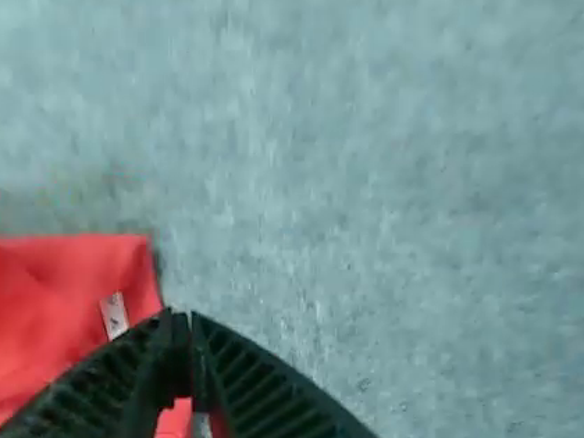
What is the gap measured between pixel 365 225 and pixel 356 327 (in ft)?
0.155

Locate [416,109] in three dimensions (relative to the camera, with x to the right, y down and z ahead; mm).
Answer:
(59, -52, 309)

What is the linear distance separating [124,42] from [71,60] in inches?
1.10

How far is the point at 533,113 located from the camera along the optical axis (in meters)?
0.312

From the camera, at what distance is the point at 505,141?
309mm

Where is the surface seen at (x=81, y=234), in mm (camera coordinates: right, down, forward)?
(-101, 7, 295)

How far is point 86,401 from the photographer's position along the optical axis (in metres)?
0.098

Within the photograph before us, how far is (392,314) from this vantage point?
0.298m

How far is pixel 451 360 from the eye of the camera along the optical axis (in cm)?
29.7

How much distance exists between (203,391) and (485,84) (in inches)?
9.47

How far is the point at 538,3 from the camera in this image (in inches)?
12.60

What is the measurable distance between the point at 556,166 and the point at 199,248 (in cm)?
17.1

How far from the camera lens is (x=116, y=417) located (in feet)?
0.318

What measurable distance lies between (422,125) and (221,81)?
0.098m

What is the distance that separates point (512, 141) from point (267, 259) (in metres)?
0.127

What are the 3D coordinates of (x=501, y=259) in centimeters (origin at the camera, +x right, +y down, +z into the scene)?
(9.6, 1.9, 30.3)

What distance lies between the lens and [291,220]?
0.986 ft

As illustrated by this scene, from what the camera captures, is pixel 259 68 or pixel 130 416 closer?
pixel 130 416

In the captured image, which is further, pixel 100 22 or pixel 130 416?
pixel 100 22

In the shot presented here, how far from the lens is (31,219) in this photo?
0.971 ft
